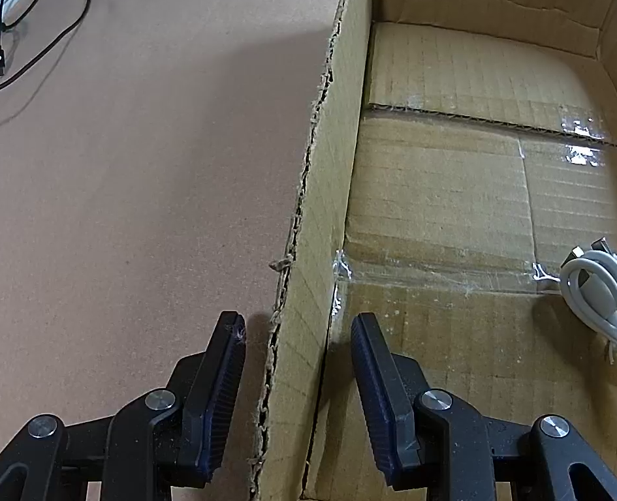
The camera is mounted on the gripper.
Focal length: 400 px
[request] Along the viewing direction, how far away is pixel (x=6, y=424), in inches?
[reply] About 4.9 inches from the camera.
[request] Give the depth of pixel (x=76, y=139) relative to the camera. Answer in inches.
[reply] Depth: 7.4 inches.
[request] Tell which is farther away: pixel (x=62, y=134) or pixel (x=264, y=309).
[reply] Probably pixel (x=62, y=134).
